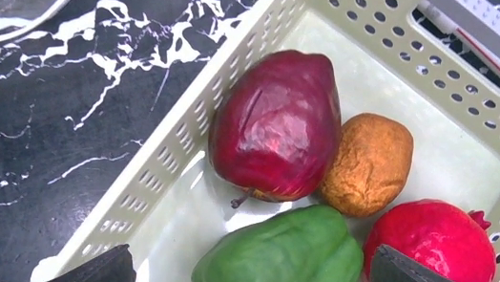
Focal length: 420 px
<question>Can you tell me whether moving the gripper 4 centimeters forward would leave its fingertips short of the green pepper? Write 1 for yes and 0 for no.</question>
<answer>0</answer>
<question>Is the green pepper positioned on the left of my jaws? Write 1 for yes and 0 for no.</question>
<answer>0</answer>
